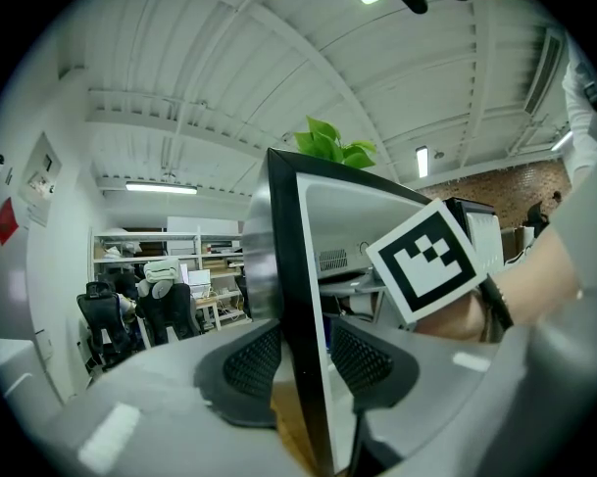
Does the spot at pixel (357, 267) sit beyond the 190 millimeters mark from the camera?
Yes.
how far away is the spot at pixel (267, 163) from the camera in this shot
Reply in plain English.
The camera is 108 millimeters from the spot at pixel (267, 163).
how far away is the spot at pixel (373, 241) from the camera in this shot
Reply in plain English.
About 441 millimeters from the camera.
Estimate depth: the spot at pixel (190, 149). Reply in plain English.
Around 1813 millimeters.
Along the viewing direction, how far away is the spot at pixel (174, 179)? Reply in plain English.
2389 millimeters from the camera.
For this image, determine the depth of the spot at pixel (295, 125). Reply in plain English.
It's 1786 millimeters away.
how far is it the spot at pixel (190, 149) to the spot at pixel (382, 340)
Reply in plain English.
Around 2828 millimeters.
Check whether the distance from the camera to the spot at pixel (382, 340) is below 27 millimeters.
No.
